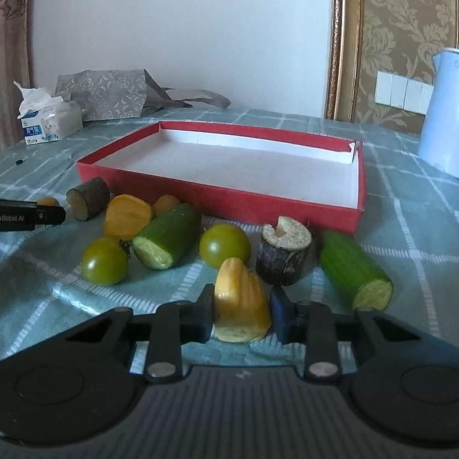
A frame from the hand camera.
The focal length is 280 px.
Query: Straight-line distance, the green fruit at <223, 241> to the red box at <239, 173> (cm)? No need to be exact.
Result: 16cm
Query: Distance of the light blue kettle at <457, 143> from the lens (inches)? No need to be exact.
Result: 14in
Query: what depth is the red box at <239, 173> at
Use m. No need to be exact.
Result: 0.33m
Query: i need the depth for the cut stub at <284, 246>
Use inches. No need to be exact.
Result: 7in
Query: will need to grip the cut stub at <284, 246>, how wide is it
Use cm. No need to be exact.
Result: 3cm
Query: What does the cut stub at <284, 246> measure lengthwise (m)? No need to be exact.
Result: 0.05m
